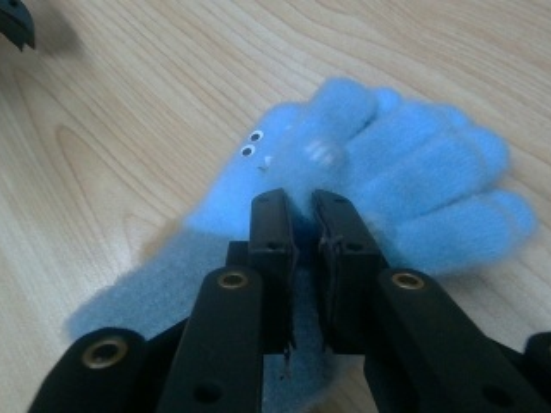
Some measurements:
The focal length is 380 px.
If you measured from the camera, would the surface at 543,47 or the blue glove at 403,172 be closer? blue glove at 403,172
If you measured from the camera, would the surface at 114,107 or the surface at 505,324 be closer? surface at 505,324
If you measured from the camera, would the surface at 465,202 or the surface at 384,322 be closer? surface at 384,322
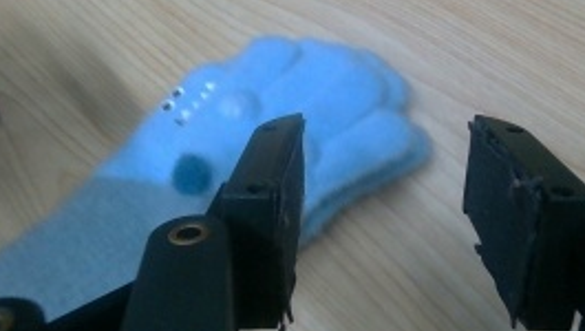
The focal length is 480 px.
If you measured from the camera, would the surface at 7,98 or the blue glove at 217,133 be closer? blue glove at 217,133
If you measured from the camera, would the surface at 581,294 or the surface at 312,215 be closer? surface at 581,294
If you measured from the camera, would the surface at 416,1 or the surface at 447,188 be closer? surface at 447,188
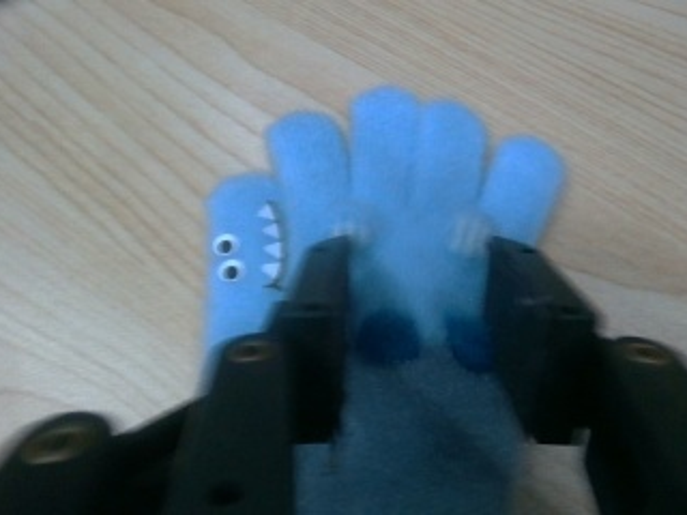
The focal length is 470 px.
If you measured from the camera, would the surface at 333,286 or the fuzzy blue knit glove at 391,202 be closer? surface at 333,286
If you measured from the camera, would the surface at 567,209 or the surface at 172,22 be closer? surface at 567,209
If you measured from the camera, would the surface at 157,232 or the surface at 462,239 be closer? surface at 462,239
